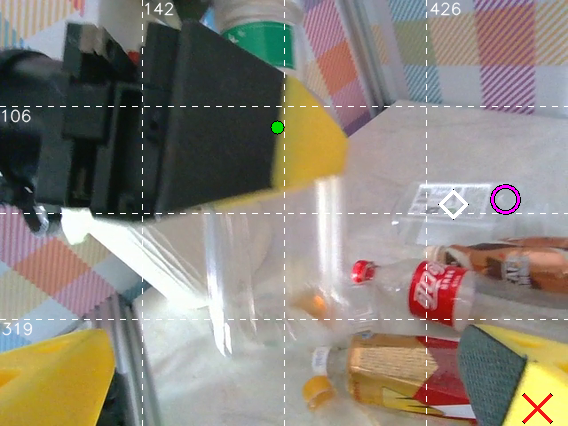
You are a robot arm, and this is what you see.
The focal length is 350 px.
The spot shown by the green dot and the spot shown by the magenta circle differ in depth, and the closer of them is the spot shown by the green dot.
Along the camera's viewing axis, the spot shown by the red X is 66 millimetres out.
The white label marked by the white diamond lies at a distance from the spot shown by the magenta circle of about 54 millimetres.
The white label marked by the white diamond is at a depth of 420 millimetres.
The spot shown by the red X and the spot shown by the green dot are 92 millimetres apart.
